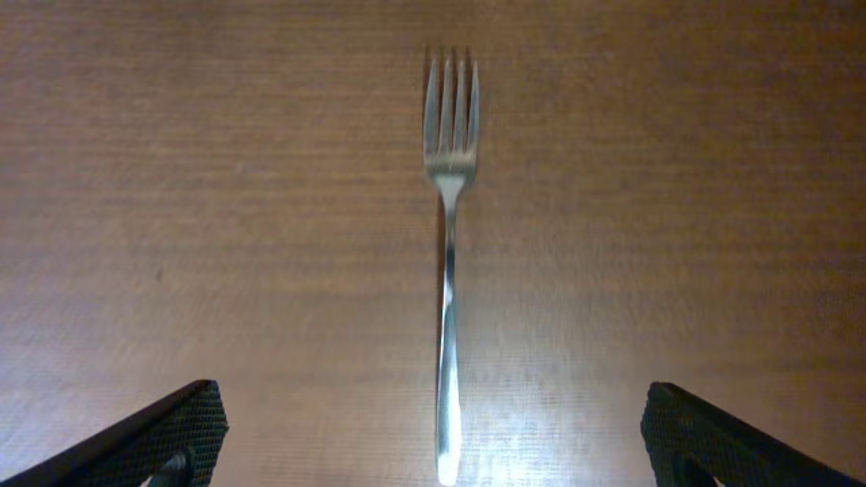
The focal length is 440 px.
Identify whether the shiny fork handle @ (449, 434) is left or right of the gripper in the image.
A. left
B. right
B
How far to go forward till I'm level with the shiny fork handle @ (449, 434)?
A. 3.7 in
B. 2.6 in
A
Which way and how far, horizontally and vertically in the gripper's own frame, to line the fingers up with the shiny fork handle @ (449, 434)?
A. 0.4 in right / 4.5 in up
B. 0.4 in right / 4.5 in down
B
